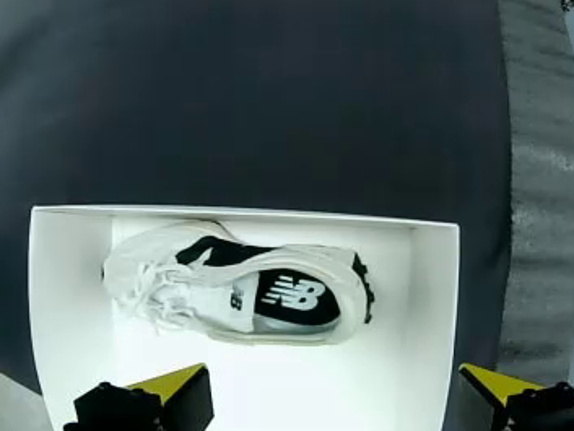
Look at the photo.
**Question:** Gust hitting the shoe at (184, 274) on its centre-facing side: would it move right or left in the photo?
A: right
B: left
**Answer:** B: left

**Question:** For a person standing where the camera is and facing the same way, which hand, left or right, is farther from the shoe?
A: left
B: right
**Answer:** B: right

